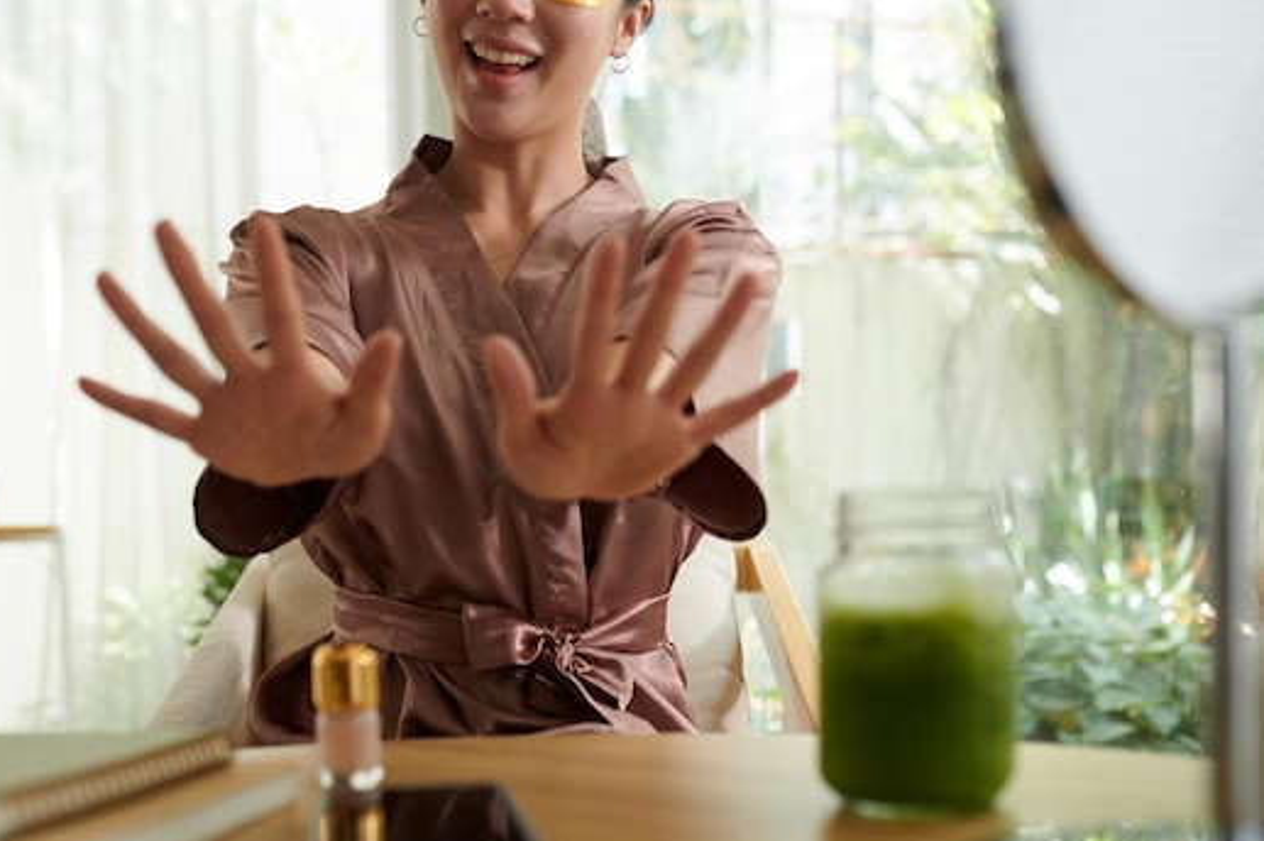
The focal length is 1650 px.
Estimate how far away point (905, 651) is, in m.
0.658
